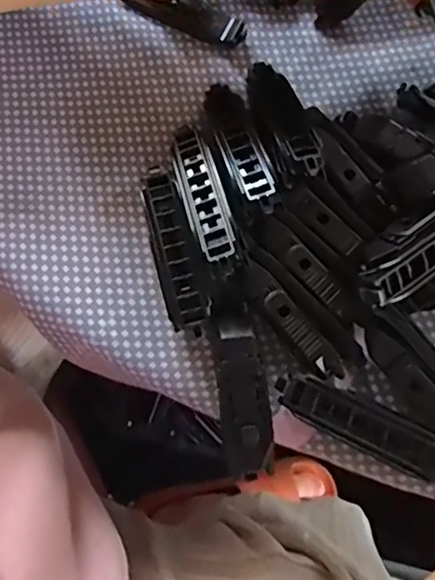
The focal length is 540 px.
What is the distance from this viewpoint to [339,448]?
0.285 meters

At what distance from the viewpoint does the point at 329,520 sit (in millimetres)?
547

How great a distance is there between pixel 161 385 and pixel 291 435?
0.214 ft

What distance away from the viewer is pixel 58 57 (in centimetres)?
27.5

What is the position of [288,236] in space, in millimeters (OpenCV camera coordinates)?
(33, -28, 266)

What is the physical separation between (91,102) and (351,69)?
0.146 m

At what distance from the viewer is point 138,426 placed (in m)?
1.031

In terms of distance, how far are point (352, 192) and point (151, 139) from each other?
105 millimetres

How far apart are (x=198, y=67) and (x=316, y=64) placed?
0.067 metres

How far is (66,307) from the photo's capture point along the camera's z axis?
0.893 ft

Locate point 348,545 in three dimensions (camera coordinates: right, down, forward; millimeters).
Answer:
(99, 191, 502)

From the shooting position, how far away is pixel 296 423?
28.3 cm

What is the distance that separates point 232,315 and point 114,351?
0.060m

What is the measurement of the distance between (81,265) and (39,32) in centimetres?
13.4

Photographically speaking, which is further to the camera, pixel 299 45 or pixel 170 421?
pixel 170 421

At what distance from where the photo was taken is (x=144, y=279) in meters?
0.275

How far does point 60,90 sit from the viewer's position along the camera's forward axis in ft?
0.900

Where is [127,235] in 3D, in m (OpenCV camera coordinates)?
(-0.046, -0.029, 0.275)

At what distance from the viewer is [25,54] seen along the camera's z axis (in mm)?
274

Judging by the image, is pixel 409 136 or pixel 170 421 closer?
pixel 409 136

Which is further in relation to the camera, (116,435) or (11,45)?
(116,435)
